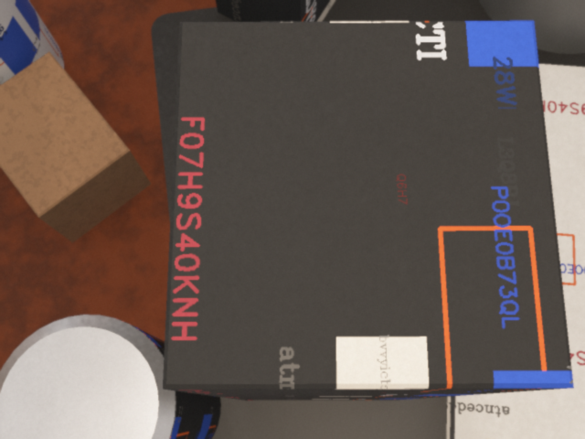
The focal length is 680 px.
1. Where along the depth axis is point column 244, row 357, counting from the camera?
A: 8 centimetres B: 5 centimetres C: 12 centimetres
C
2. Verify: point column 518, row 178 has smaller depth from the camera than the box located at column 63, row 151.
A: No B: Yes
B
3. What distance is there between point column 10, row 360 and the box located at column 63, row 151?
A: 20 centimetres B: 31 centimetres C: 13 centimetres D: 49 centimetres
C
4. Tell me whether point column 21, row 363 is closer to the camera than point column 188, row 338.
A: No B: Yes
A
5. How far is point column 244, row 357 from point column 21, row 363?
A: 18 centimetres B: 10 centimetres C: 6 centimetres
B
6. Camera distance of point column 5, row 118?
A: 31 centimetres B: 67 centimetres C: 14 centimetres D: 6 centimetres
A
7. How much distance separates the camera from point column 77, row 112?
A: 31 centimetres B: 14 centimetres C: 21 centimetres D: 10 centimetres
A
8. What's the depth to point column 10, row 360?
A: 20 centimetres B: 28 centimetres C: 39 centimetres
A
